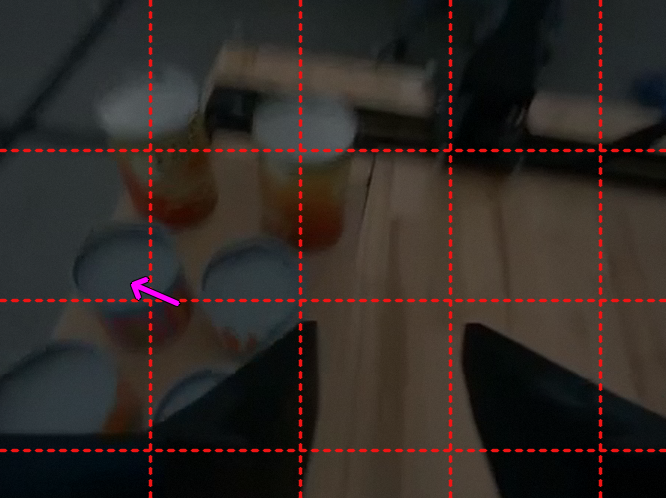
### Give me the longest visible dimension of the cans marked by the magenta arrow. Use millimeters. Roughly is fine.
81

